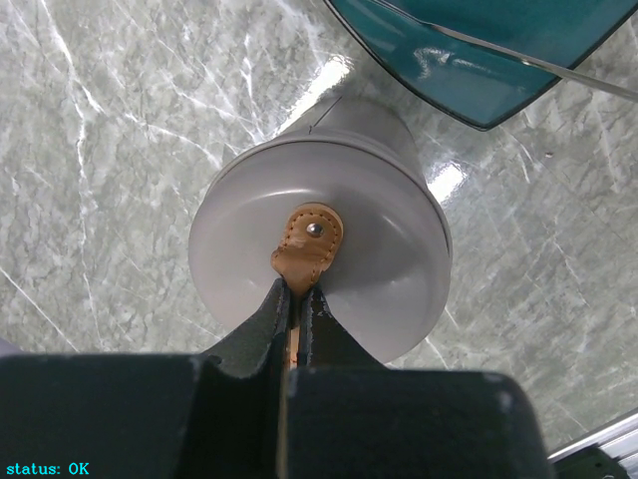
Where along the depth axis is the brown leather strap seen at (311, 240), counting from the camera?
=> The brown leather strap seen at (311, 240) sits about 13.4 cm away.
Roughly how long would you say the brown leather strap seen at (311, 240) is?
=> Somewhere around 3.1 cm.
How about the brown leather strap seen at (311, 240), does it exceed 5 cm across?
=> No
